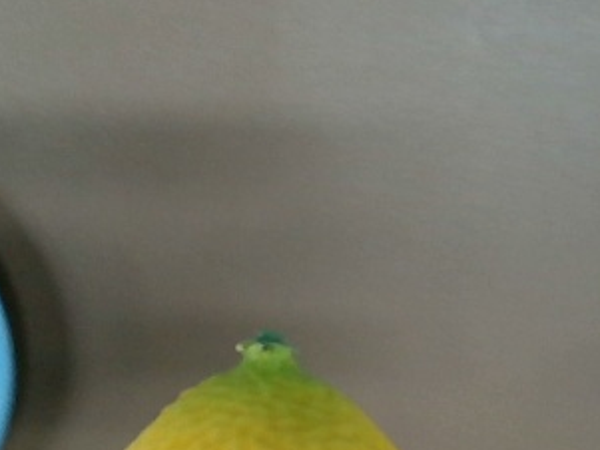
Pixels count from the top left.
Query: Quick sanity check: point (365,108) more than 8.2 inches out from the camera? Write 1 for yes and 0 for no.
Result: 1
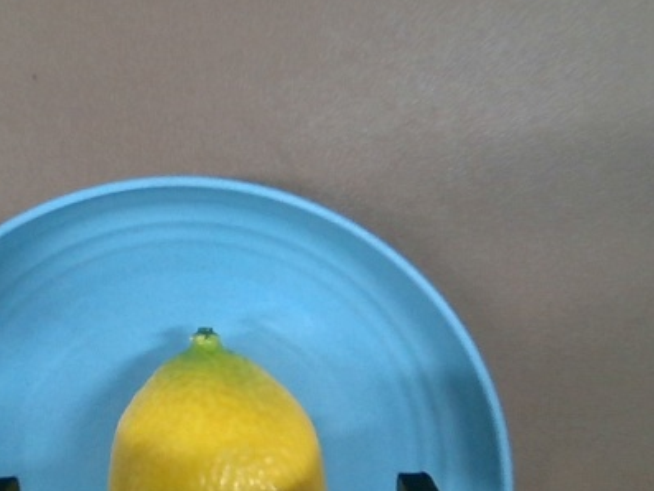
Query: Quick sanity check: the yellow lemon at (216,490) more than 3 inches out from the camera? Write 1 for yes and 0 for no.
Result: 1
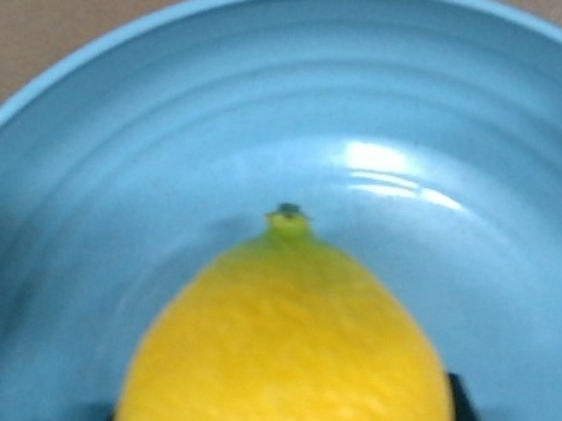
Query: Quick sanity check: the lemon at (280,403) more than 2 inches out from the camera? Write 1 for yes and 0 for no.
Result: 1
